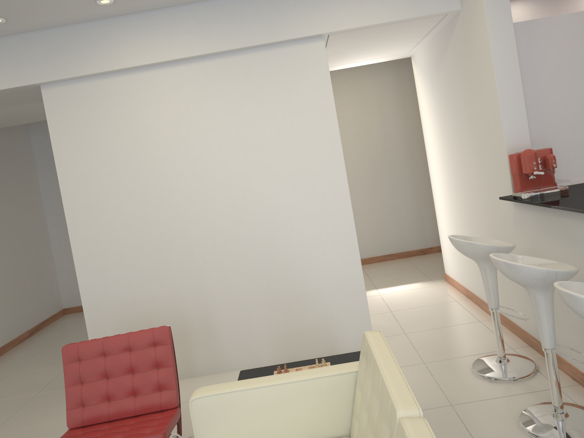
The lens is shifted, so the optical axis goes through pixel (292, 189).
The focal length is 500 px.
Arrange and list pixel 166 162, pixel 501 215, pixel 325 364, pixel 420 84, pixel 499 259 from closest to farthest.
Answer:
pixel 499 259
pixel 325 364
pixel 501 215
pixel 166 162
pixel 420 84

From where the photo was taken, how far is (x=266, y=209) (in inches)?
174

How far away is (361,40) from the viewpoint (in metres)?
4.76

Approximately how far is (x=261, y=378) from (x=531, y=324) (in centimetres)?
251

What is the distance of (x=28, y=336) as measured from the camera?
6879 millimetres

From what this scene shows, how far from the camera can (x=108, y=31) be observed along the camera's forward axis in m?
4.26

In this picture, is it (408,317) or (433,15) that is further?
(408,317)

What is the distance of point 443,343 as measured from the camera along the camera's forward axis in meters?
4.31

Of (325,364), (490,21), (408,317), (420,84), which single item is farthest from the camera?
(420,84)

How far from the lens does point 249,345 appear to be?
14.7 feet

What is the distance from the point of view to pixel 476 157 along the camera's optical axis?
14.6 ft

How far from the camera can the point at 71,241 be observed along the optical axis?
444 cm

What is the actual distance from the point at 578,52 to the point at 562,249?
1.70 meters

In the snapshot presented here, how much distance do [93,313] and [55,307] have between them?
3.83 metres

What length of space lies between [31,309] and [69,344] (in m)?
4.48

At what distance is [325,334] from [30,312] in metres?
4.74

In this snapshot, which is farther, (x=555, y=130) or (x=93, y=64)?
(x=93, y=64)

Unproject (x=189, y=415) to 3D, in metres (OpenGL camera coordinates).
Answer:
(-0.76, -1.69, -3.77)

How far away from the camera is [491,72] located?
151 inches

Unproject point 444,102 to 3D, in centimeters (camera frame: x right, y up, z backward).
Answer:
(154, 88, -510)

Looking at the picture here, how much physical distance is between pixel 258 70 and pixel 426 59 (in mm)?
2109

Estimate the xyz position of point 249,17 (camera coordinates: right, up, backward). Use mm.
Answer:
(-358, 1441, -4248)

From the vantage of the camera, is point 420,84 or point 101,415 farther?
point 420,84
